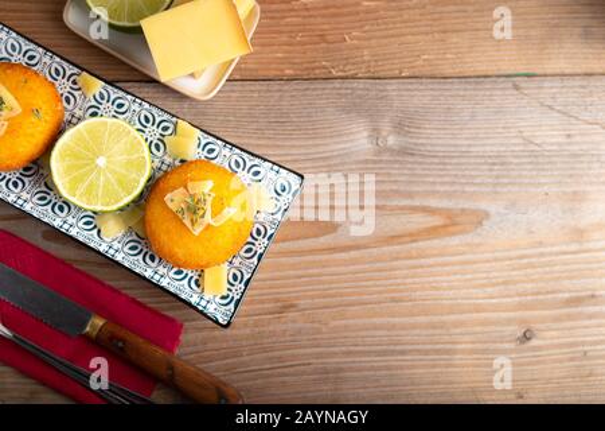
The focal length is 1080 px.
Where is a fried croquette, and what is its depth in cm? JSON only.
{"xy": [210, 236], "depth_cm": 59.2}
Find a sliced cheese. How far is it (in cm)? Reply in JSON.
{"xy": [120, 221], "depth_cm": 62.0}
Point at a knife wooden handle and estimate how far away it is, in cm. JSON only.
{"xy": [162, 364], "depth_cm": 60.8}
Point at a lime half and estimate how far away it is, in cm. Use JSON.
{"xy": [101, 164], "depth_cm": 60.1}
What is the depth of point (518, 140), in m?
0.653
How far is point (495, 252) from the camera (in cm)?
64.7
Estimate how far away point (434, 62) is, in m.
0.651
